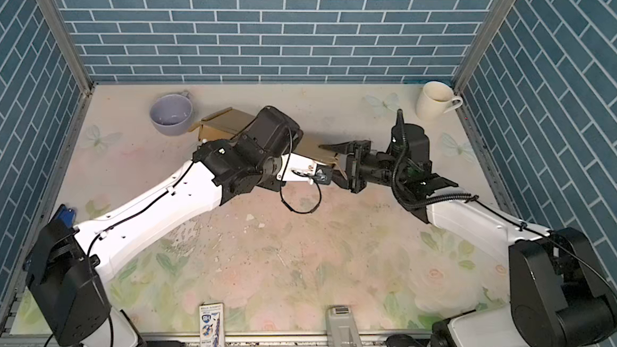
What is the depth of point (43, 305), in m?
0.45
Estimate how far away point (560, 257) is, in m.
0.49
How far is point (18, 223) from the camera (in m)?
0.93
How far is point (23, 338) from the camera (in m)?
0.80
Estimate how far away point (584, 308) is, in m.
0.45
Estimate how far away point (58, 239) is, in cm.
43.4
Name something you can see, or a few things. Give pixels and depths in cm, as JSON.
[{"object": "white ceramic mug", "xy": [435, 99], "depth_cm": 109.2}]
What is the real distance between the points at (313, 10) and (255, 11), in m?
0.16
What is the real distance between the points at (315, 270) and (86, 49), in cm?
90.2
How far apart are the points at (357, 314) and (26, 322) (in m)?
0.68
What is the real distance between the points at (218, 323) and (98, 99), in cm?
76.7
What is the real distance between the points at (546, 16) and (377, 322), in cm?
79.3
